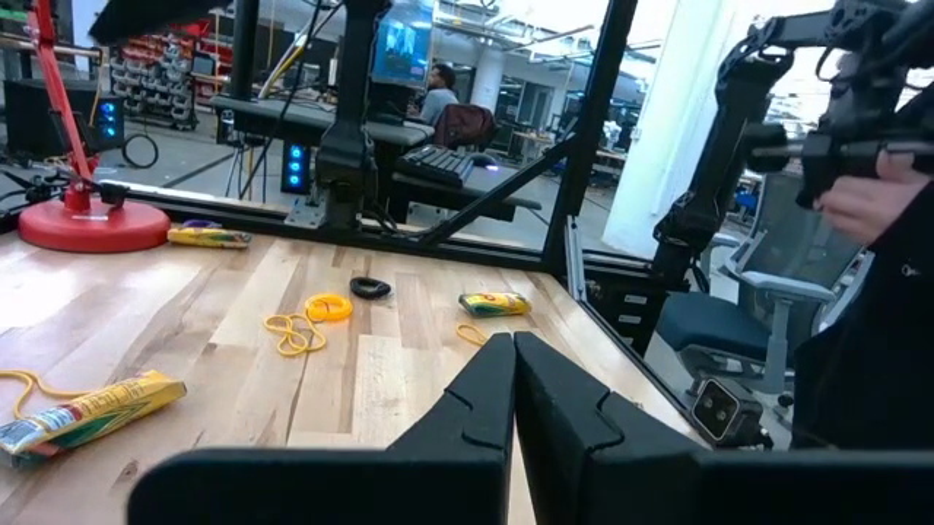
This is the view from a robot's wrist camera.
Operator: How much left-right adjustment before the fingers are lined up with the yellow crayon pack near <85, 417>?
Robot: 9.6 inches to the left, approximately.
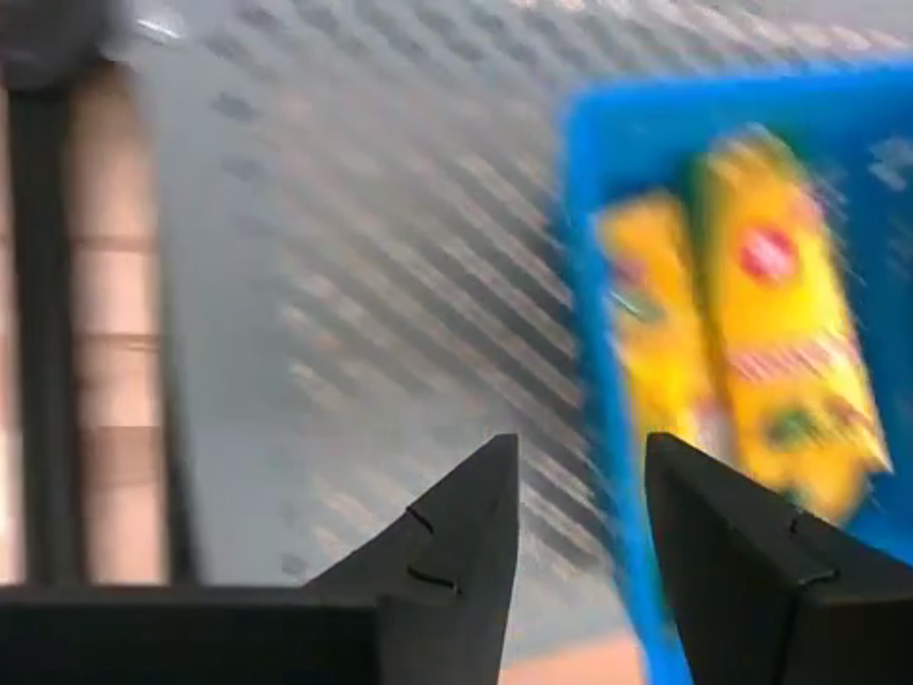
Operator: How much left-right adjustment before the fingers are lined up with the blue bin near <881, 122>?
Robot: 4.7 inches to the right, approximately.
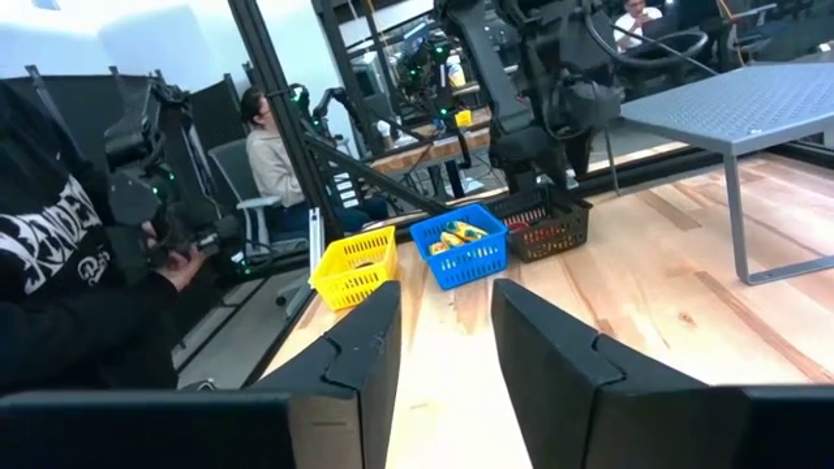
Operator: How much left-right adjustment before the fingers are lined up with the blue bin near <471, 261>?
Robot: 2.3 inches to the right, approximately.
